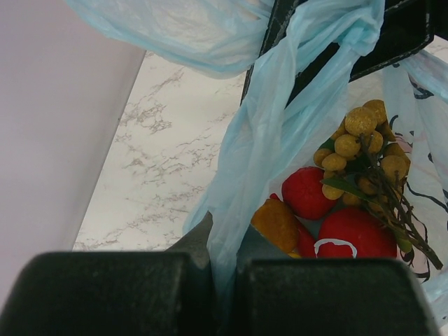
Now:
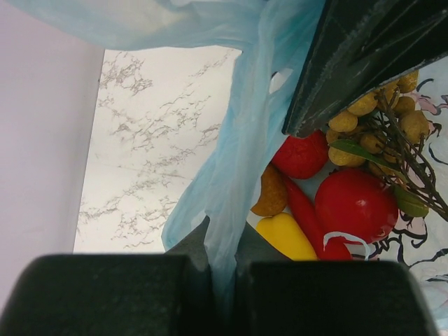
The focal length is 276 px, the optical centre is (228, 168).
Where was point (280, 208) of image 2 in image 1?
[290, 247]
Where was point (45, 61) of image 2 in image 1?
[77, 94]
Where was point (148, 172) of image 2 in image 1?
[155, 206]
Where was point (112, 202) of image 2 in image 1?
[113, 234]
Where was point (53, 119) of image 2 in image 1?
[71, 146]
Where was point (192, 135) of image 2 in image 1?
[205, 174]
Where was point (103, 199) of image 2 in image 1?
[104, 230]
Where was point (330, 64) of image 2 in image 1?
moved
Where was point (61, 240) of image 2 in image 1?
hidden
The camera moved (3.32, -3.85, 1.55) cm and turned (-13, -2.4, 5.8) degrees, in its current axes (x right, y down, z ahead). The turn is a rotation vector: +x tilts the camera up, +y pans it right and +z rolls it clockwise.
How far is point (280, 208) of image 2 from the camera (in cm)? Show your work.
Match in image 1: (290, 247)
Lens distortion: small
Corrected for the turn = (290, 247) rotated by (13, 2.4, -5.8) degrees = (304, 176)
Parallax in y = 176 - 208 = -32 px
Pixels from centre = 176 - 168 = 8 px
Depth = (focal length * move down - pixels from centre * move ahead) / parallax = (276 * (-3.85) - 8 * 1.55) / (-32) = (-1062.6 - 12.4) / (-32) = -1075 / (-32) = 33.6 cm
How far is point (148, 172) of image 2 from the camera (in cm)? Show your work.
Match in image 1: (155, 206)
Lens distortion: small
Corrected for the turn = (155, 206) rotated by (13, 2.4, -5.8) degrees = (169, 150)
Parallax in y = 150 - 172 = -22 px
Pixels from centre = 150 - 168 = -18 px
Depth = (focal length * move down - pixels from centre * move ahead) / parallax = (276 * (-3.85) - (-18) * 1.55) / (-22) = (-1062.6 - (-27.9)) / (-22) = -1034.7 / (-22) = 47.0 cm
